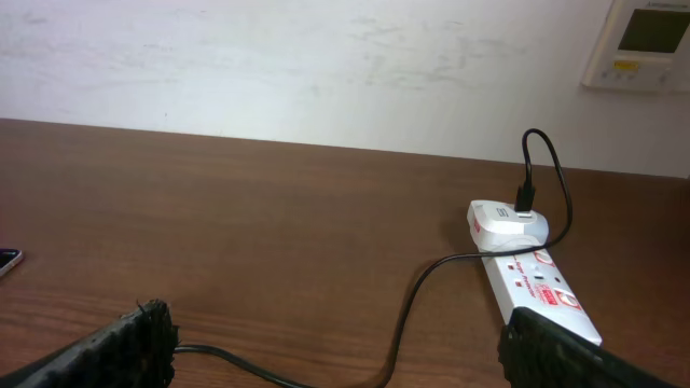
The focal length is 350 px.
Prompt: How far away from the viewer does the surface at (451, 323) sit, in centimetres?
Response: Estimated at 30.4 cm.

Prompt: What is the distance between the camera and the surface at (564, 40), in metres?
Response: Its depth is about 0.512 m.

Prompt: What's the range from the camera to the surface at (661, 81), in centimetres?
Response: Maybe 52.0 cm.

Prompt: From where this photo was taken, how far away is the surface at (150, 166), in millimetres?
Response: I'd say 519 mm.

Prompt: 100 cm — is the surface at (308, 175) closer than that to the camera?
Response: yes

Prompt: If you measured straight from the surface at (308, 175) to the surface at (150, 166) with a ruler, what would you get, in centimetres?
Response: Somewhere around 23.6 cm.

